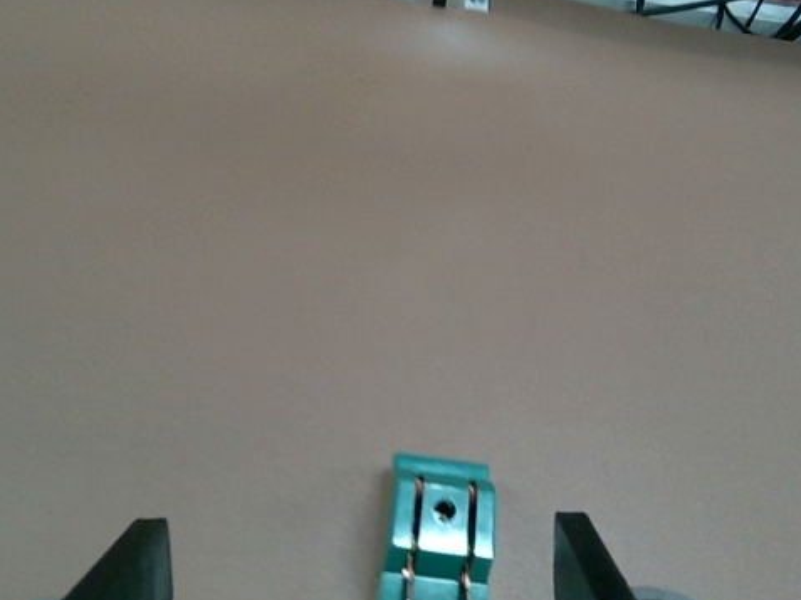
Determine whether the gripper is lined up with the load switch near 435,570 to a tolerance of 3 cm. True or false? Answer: False
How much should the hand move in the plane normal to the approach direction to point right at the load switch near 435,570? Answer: Right by 2.1 cm / down by 5.5 cm.
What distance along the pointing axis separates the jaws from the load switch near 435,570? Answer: 8.0 cm.
